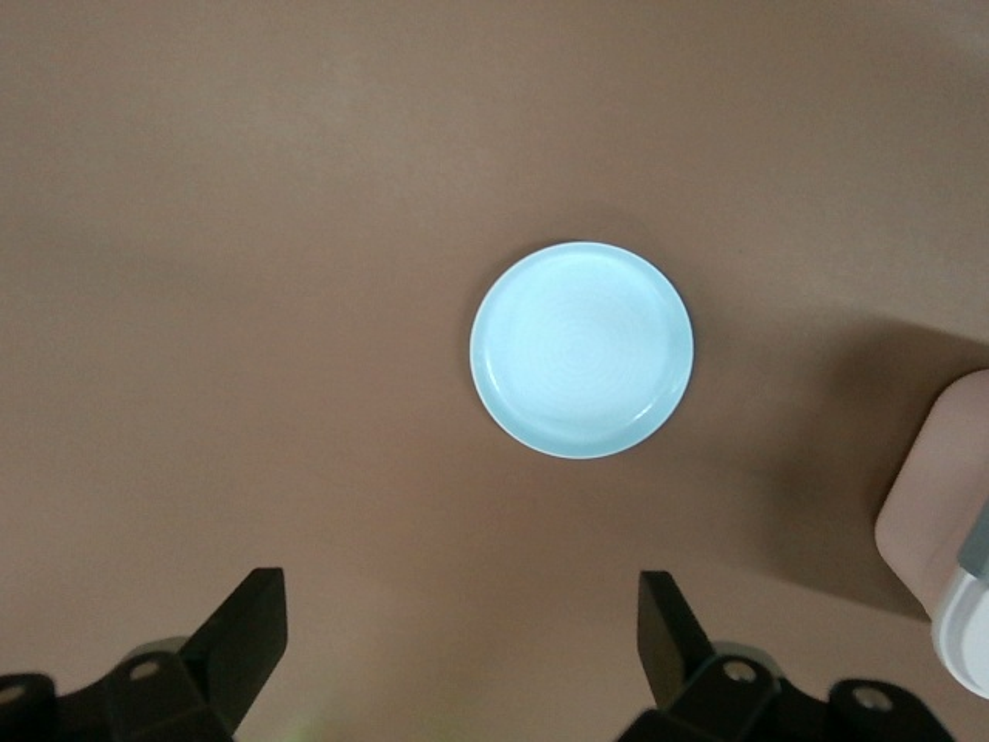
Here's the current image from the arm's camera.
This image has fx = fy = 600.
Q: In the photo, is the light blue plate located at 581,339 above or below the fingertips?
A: above
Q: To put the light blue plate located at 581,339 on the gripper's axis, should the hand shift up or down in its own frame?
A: up
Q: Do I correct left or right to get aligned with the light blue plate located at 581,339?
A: right
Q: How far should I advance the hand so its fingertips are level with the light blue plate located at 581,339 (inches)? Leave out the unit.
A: 14.0
